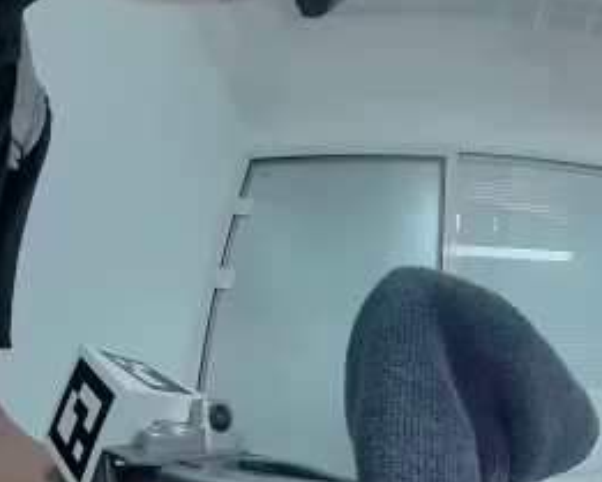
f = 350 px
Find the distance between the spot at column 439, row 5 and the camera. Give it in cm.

Looks like 200.2 centimeters.

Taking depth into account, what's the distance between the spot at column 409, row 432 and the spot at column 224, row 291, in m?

About 1.485 meters.

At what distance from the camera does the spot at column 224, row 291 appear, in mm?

Close to 1506 millimeters.

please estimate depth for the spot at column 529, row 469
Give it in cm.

About 6.8 centimeters.

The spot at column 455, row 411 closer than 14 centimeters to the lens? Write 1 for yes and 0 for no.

1

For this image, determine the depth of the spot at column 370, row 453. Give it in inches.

Somewhere near 2.8 inches.

